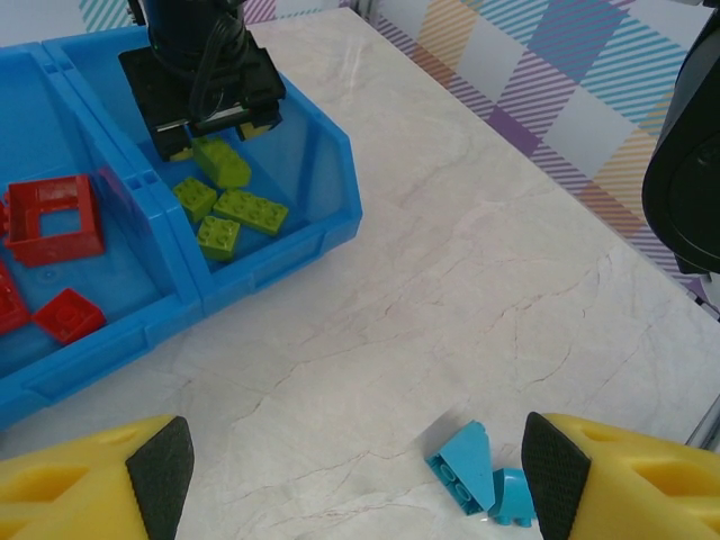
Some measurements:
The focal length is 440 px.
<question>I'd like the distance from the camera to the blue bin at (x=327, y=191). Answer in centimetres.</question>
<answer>39</answer>
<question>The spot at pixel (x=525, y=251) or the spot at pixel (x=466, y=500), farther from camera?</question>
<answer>spot at pixel (x=525, y=251)</answer>
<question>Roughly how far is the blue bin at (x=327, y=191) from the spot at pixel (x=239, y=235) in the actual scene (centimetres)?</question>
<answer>9</answer>
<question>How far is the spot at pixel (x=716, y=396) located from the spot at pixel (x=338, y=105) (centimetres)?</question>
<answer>51</answer>
